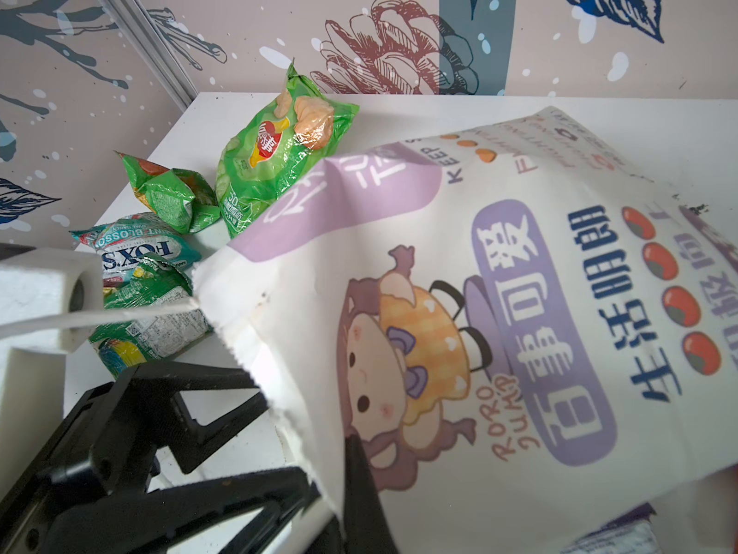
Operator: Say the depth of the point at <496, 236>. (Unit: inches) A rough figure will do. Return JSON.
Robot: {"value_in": 5}
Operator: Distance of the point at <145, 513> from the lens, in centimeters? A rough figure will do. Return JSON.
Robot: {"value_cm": 9}
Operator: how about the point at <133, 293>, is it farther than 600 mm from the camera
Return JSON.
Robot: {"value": false}
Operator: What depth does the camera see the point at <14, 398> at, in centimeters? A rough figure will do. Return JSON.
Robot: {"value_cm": 10}
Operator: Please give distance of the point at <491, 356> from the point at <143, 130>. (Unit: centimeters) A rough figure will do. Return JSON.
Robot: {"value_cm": 77}
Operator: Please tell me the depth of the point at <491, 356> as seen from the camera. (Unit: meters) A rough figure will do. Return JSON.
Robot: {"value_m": 0.12}
